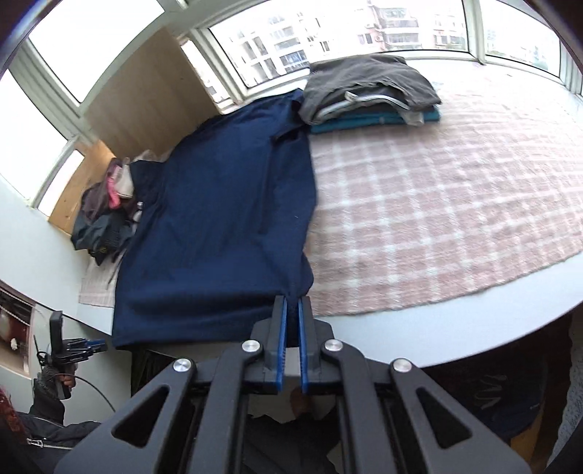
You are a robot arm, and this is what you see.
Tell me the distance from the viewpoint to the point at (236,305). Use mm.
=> 185 millimeters
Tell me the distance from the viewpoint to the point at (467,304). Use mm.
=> 142 millimeters
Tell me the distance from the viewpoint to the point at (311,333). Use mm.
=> 92 millimeters
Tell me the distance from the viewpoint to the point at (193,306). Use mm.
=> 194 millimeters
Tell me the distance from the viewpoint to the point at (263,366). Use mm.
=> 73 millimeters
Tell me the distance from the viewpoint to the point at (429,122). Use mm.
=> 254 millimeters
